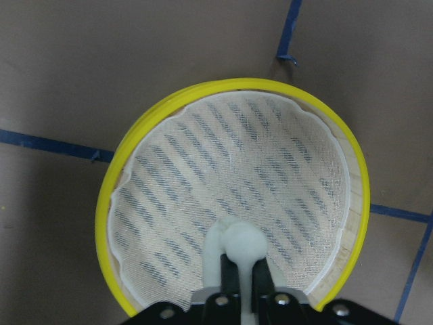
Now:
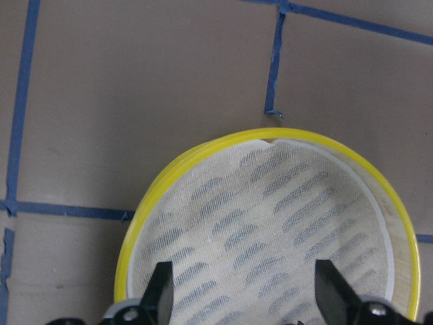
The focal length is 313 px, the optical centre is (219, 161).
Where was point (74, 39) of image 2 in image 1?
out of view
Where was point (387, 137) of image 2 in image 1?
[372, 85]
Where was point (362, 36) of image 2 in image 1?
out of view
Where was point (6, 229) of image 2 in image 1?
out of view
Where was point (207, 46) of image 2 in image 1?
out of view
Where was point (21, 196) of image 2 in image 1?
out of view
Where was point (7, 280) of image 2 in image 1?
out of view
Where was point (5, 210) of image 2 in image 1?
out of view
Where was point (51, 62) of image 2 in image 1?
out of view
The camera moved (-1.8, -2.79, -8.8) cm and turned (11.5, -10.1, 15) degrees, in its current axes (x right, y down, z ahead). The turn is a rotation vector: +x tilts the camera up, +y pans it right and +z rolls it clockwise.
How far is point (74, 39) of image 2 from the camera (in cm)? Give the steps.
Same point in image 1: out of view, so can't triangulate
Depth by eye ≈ 32.0 cm
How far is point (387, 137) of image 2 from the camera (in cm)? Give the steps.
Same point in image 1: (372, 85)
Lens distortion: small
With the camera's turn undone = (372, 85) rotated by (-11.5, 10.1, -15) degrees = (419, 98)
Disparity in y = 98 - 137 = -39 px
Pixels from centre = 98 - 161 = -63 px
Depth = (focal length × move down - pixels from centre × move ahead) / disparity = (313 × (-2.79) - (-63) × (-8.8)) / (-39) = (-873.27 - 554.4) / (-39) = -1427.67 / (-39) = 36.6 cm
